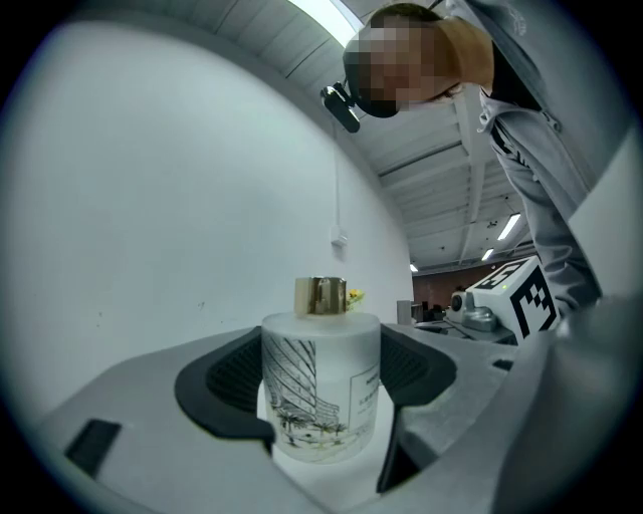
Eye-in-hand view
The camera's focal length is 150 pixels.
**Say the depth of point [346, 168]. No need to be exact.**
102 centimeters

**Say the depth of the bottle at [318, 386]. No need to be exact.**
5 centimeters

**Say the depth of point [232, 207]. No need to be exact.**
40 centimeters

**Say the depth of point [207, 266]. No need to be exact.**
33 centimeters

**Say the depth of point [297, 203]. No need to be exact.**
60 centimeters

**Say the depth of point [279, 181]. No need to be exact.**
55 centimeters

